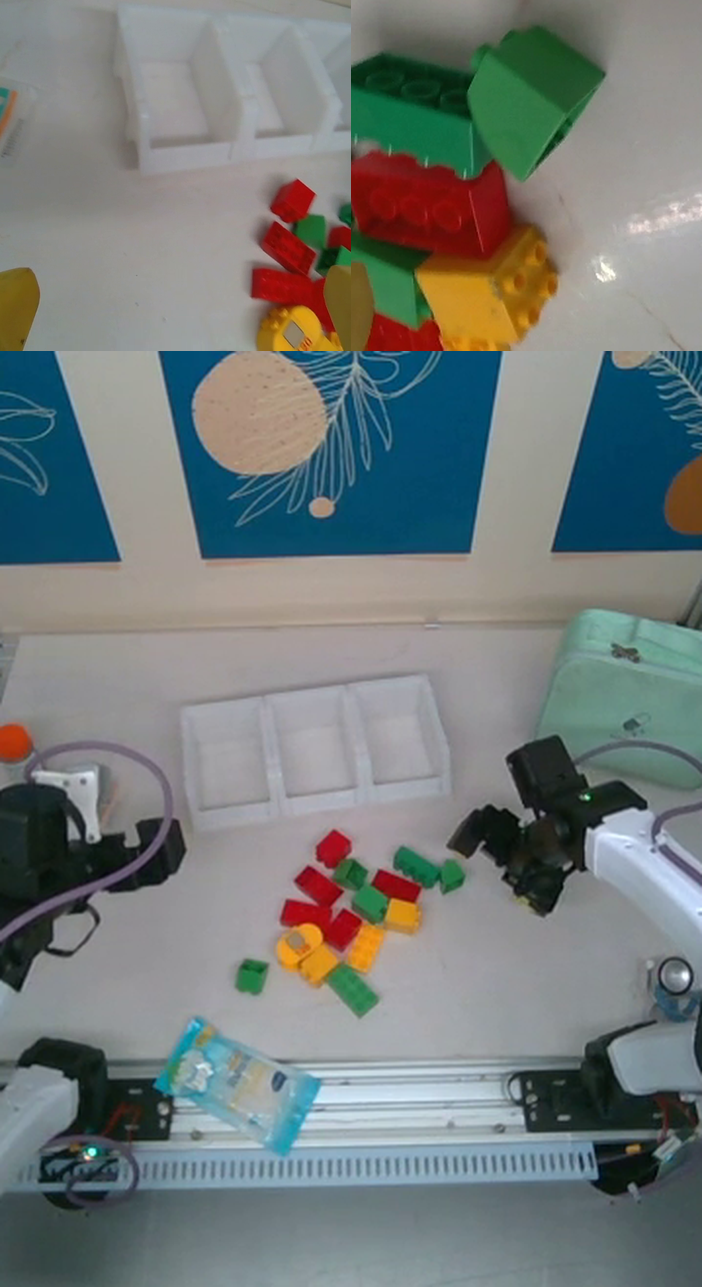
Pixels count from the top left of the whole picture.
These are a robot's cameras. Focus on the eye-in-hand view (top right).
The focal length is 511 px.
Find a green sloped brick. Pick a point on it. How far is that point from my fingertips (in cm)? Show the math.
Where the fingertips would meet: at (600, 289), depth ≈ 9.4 cm
Green sloped brick: at (534, 97), depth ≈ 14.1 cm
Ahead = object depth − fingertip depth = 14.1 − 9.4 = 4.7 cm
Right of the fingertips ≈ -1.8 cm
Down from the fingertips ≈ -3.6 cm
Distance = √(ahead² + right² + down²) = √(4.7² + (-1.8)² + (-3.6)²) = 6.2 cm
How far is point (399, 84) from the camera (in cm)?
17.7
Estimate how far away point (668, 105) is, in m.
0.162
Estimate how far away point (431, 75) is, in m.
0.186
